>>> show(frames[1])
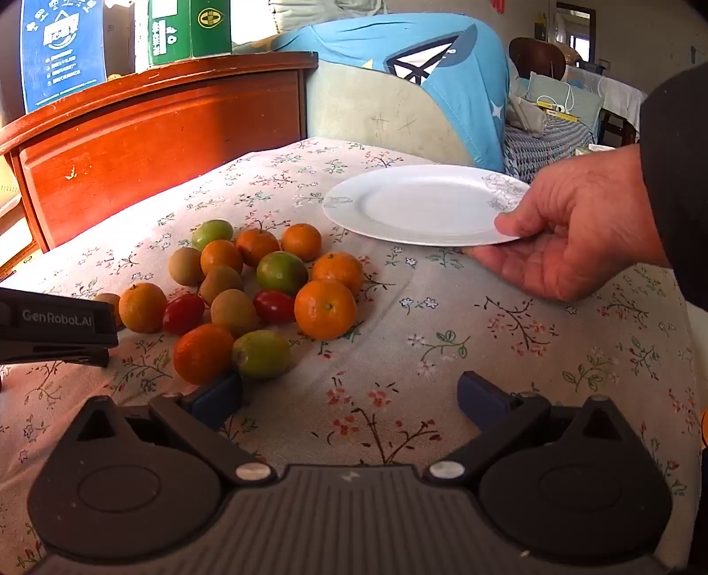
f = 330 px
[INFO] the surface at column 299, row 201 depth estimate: 319 millimeters.
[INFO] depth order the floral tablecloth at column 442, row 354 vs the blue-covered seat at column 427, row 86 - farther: The blue-covered seat.
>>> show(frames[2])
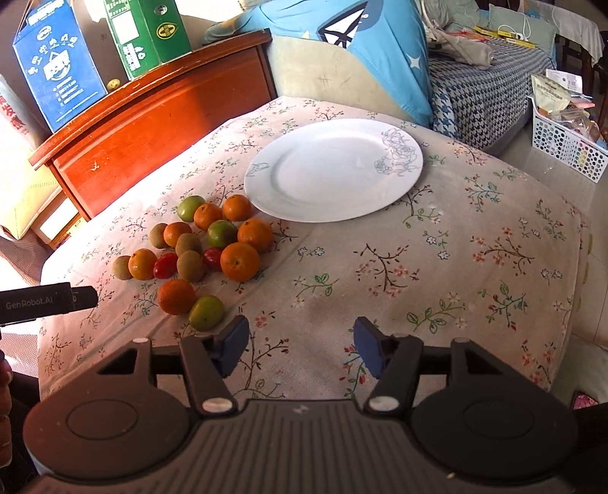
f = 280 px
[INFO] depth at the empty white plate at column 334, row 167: 310 millimeters.
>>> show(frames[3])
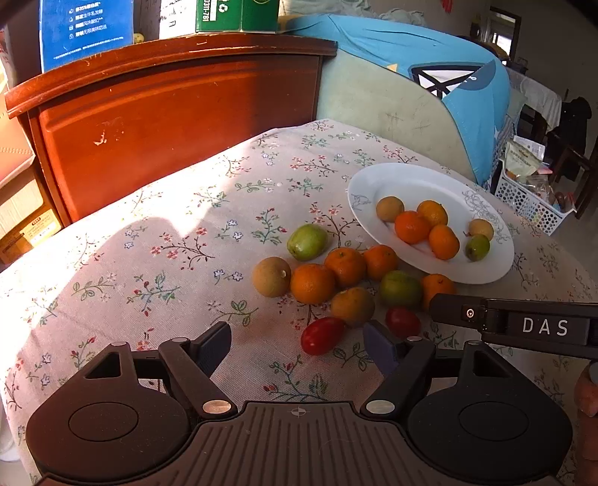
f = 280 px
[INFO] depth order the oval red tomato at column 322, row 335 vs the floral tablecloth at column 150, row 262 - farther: The floral tablecloth.
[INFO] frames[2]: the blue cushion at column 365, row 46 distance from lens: 303 millimeters.
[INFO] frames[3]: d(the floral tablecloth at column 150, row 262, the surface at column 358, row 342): 176 millimeters.
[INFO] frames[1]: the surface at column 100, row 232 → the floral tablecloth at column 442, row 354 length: 374 millimeters.
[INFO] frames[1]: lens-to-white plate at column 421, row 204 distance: 275 millimeters.
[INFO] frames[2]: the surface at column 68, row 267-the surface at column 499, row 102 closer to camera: The surface at column 68, row 267.
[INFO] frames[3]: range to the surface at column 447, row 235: 221 millimeters.
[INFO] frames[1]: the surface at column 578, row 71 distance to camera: 1392 millimeters.
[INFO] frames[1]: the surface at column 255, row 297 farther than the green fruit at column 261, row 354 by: 43 millimeters.
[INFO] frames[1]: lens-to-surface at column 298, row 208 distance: 307 millimeters.
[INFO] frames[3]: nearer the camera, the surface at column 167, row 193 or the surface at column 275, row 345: The surface at column 275, row 345.
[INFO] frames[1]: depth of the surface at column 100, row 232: 295 millimeters.
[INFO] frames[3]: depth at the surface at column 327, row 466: 42 millimeters.
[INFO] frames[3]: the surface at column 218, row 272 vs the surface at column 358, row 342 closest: The surface at column 358, row 342.
